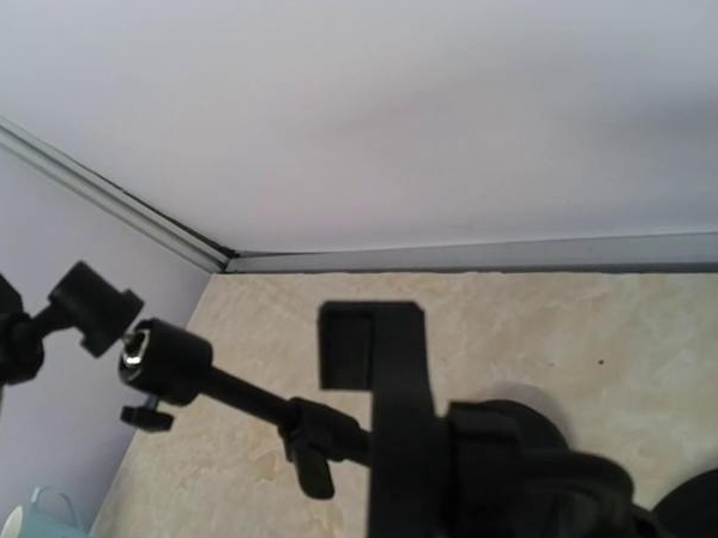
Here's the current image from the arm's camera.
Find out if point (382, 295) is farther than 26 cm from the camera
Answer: Yep
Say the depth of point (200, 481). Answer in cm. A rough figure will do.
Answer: 58 cm
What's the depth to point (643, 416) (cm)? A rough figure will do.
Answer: 29 cm
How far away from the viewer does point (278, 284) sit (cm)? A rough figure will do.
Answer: 67 cm
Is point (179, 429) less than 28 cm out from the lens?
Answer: Nope
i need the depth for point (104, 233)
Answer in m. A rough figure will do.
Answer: 0.80 m
